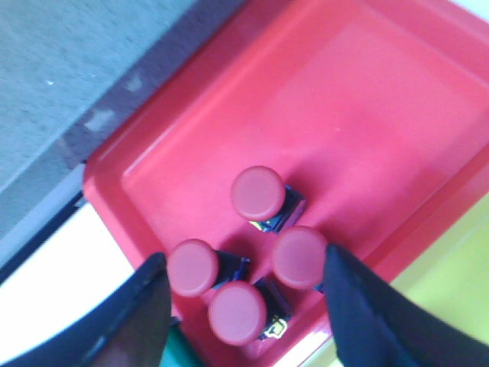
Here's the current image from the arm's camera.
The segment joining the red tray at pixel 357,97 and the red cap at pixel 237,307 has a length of 7.9 in.
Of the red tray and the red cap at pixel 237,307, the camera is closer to the red cap.
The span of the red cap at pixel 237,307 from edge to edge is 1.5 in.
